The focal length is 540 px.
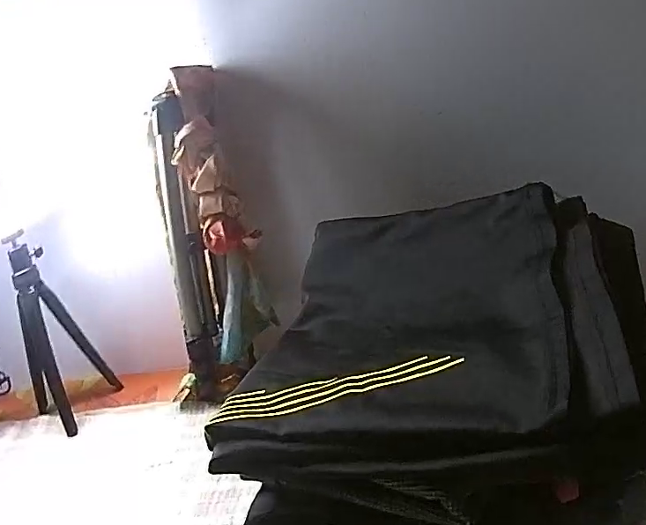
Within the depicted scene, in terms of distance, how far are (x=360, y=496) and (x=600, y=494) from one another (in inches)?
5.82

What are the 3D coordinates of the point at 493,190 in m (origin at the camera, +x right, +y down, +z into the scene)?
(0.161, -0.074, 0.506)

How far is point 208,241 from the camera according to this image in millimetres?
481

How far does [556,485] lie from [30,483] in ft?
1.541

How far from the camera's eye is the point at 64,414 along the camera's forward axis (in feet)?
1.685

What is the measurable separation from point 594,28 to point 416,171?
0.227 meters

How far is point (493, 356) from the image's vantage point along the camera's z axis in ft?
0.867

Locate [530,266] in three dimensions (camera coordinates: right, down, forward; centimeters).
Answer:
(12.2, 0.0, 30.7)

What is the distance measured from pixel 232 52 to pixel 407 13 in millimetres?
165

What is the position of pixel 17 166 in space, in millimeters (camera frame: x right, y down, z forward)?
(-327, -118, 508)

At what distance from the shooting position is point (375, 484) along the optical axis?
0.250 meters

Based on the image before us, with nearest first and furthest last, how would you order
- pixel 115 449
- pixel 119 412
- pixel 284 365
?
pixel 284 365 → pixel 115 449 → pixel 119 412

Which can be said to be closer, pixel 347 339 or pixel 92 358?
pixel 347 339

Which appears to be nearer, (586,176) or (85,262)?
(586,176)

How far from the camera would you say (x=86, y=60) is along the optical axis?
1.652ft

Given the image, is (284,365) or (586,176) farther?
(586,176)

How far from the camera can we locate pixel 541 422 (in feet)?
0.684

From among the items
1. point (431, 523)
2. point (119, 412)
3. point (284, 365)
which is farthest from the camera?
point (119, 412)

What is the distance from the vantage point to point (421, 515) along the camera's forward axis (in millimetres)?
238

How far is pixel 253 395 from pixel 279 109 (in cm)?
29.8

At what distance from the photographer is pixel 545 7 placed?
1.450 feet

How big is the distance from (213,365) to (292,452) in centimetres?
26.2

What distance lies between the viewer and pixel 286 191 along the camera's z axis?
0.533 meters
